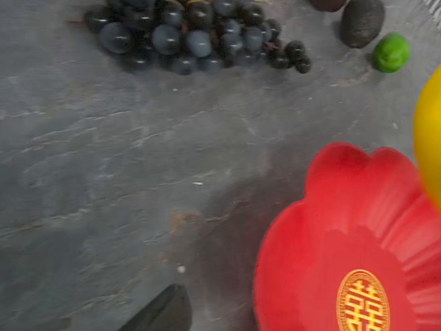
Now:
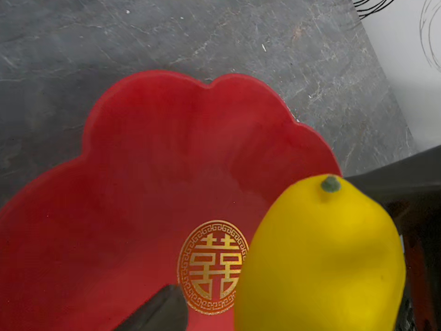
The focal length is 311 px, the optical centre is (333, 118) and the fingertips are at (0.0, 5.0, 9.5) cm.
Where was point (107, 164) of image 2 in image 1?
[312, 206]
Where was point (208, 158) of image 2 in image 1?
[359, 213]
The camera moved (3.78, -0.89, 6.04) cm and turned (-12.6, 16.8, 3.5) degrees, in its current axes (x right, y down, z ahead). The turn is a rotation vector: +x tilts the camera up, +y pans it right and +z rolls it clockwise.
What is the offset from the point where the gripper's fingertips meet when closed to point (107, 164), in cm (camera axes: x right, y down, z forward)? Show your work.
Match in image 1: (312, 206)
Lens distortion: small
Corrected for the turn = (312, 206) rotated by (12.6, -16.8, -3.5) degrees = (222, 142)
Shift in x = 222 - 107 = 115 px
Pixels from centre = 222 - 333 = -111 px
Depth = (focal length · move right - pixels from centre · move ahead) / shift = (311 · 3.78 - (-111) · 6.04) / 115 = (1175.58 - (-670.44)) / 115 = 1846.02 / 115 = 16.1 cm
Right of the camera ≈ -11.7 cm
Down from the camera ≈ 2.2 cm
Offset = (right, down, depth) - fingertips = (-11.7, 2.2, 16.1) - (0.0, 5.0, 9.5) = (-11.7, -2.8, 6.6) cm
Between the fingers? no
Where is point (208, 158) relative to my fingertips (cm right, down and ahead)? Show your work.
Match in image 1: (359, 213)
Lens distortion: small
Corrected for the turn = (359, 213) rotated by (12.6, -16.8, -3.5) degrees = (271, 143)
Shift in x = 271 - 208 = 63 px
Pixels from centre = 271 - 333 = -62 px
Depth = (focal length · move right - pixels from centre · move ahead) / shift = (311 · 3.78 - (-62) · 6.04) / 63 = (1175.58 - (-374.48)) / 63 = 1550.06 / 63 = 24.6 cm
Right of the camera ≈ -9.9 cm
Down from the camera ≈ 2.9 cm
Offset = (right, down, depth) - fingertips = (-9.9, 2.9, 24.6) - (0.0, 5.0, 9.5) = (-9.9, -2.1, 15.1) cm
Between the fingers? no
